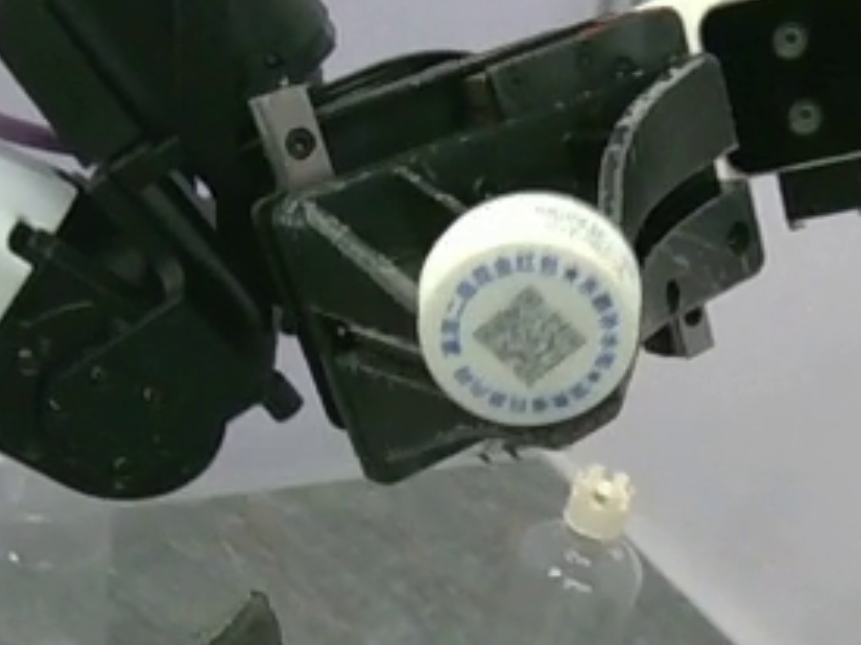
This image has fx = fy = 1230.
Counting sideways only, which of the bottle at (45, 602) or the tiny cap at (530, 280) sits farther from the left side of the frame?
the tiny cap
If a robot sorting these two by position mixed up its rule and ordered them right-to-left instead of left-to-right, which comes first, the bottle at (45, 602) or the tiny cap at (530, 280)?
the tiny cap
Lowering the maximum range of a depth filter until one of the bottle at (45, 602) or the tiny cap at (530, 280) is dropped, which goes first?
the bottle
Would an on-camera flash light the bottle at (45, 602) more strongly than the tiny cap at (530, 280)?
no
